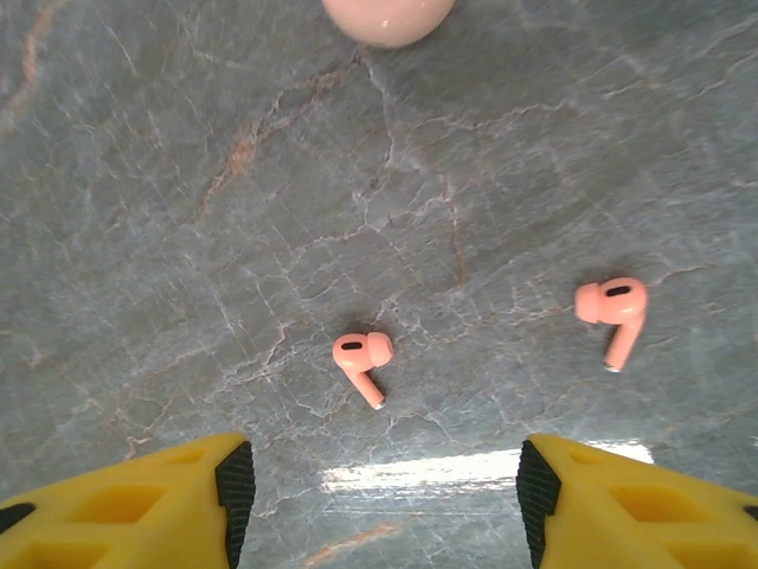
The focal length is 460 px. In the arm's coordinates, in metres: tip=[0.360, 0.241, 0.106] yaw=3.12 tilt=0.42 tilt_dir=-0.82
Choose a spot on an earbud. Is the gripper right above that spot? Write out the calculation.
Earbud: pixel (617, 301)
Where the gripper would land: (453, 338)
Error right in the picture ≈ 0.054 m
Error up in the picture ≈ 0.020 m
Picture right, in the arm's axes = (cos(yaw), sin(yaw)) = (cos(3.12), sin(3.12)) = (-1.000, 0.022)
Picture up, in the arm's axes = (-sin(yaw), cos(yaw)) = (-0.022, -1.000)
Move = error right × picture right + error up × picture up = 0.054 × (-1.000, 0.022) + 0.020 × (-0.022, -1.000) = (-0.054, -0.019) m
Goal = tip + move = (0.360, 0.241) + (-0.054, -0.019) = (0.306, 0.222) m
Length of the move = √((-0.054)² + (-0.019)²) = 0.057 m
Lined up (within 0.02 m)? 0.057 ≥ 0.02, so no
